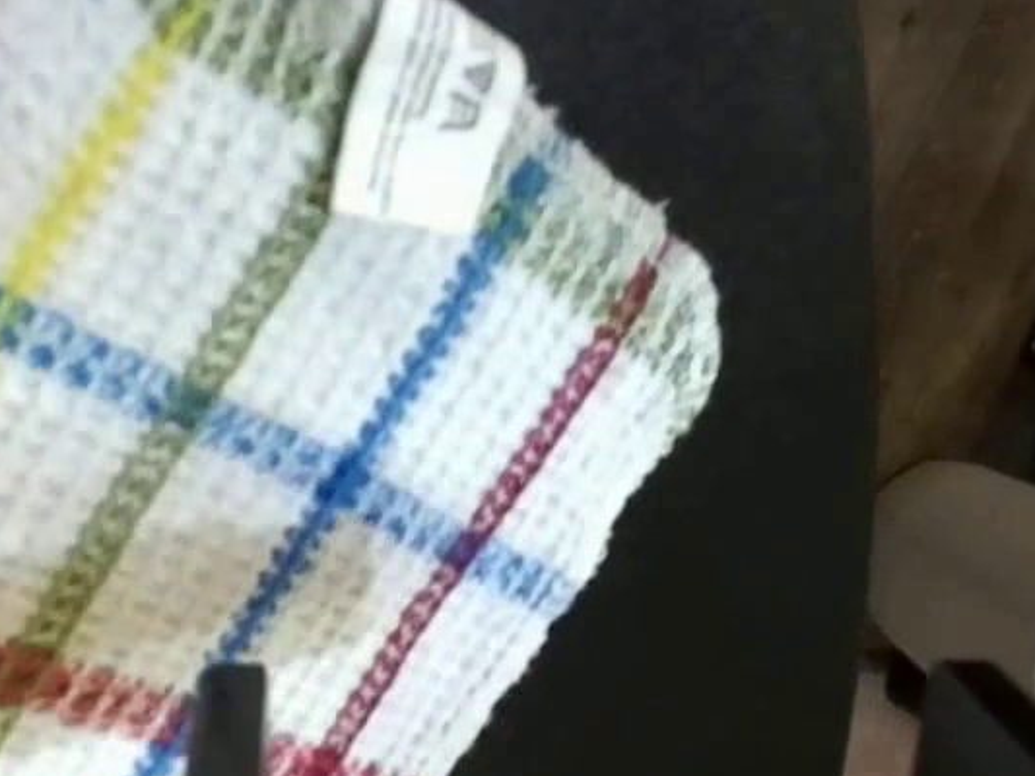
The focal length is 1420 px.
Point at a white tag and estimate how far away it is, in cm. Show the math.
Pixel: (443, 70)
Opposite edges: (401, 222), (460, 9)
Span in pixels = √((460 − 401)² + (222 − 9)²) = 221 px
Physical span ≈ 2.7 cm
Depth = focal length × physical span / span in pixels = 1420 × 2.7 / 221 = 17.3 cm
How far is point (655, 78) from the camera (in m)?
0.205
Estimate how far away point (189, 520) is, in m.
0.196
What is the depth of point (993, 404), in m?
1.523
